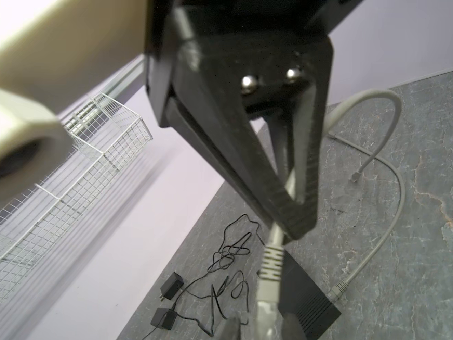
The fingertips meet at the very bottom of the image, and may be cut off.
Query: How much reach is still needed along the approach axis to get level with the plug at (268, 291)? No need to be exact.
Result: 7 mm
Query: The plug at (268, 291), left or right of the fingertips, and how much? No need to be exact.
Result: right 6 mm
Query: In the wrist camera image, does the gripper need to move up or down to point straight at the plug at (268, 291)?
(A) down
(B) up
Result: B
